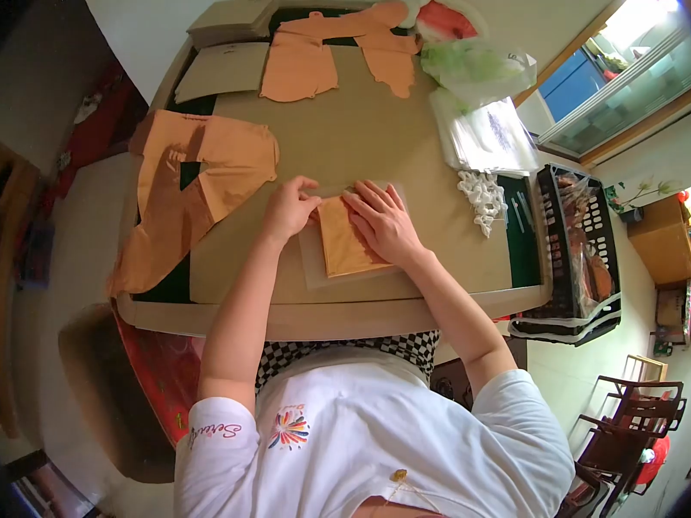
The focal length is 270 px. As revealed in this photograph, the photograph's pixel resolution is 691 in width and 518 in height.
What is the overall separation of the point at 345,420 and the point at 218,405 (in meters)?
0.15

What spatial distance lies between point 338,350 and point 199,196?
393mm

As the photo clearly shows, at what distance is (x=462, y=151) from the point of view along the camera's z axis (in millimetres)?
472

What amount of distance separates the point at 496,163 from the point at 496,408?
1.551 feet

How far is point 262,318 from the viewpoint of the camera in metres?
0.33

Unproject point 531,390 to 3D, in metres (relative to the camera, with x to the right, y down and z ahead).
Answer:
(0.231, 0.165, 0.241)

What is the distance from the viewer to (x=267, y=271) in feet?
1.06

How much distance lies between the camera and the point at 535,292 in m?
0.46

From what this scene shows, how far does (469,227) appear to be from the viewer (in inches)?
18.25

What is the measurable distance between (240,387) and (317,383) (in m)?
0.11

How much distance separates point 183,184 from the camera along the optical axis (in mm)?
406

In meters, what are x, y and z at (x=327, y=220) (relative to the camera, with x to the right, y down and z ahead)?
(-0.028, -0.060, 0.410)

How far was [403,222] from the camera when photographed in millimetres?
405

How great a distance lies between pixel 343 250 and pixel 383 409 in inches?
9.48

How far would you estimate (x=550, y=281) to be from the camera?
18.74 inches

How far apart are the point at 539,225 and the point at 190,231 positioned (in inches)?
28.21

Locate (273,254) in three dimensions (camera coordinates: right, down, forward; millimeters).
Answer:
(-89, -6, 323)

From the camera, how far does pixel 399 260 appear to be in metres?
0.39
